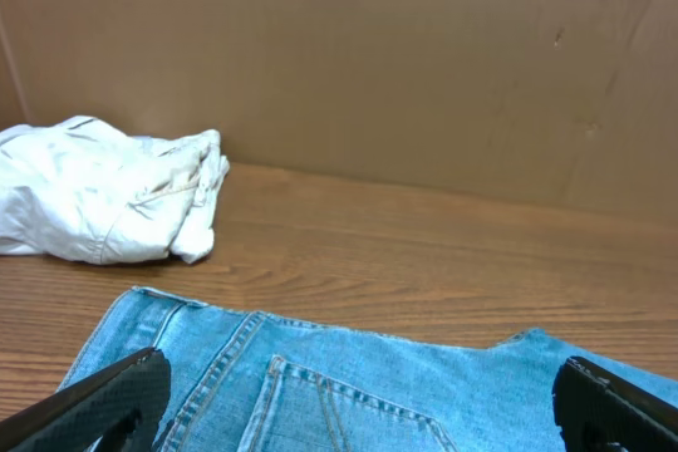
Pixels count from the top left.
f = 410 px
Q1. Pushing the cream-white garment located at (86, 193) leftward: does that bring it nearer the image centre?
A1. no

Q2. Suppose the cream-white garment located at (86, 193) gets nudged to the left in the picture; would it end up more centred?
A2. no

